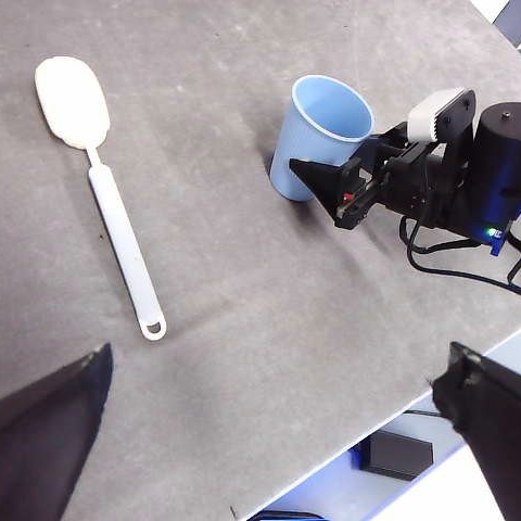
What is the cup's position relative to the fingertips, in the tool frame? Answer in inches. Digits only. Count left and up and forward as positive.
(-1.3, 0.9, 12.9)

lateral offset of the brush from the gripper fingers? Answer in inches. Digits only. Positive means left.
5.9

Range to the brush? Answer in inches. Digits only.
16.7

